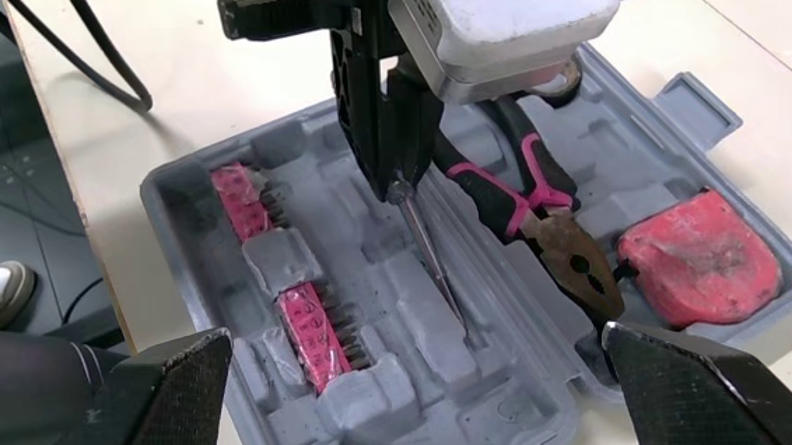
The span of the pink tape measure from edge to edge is 6 centimeters.
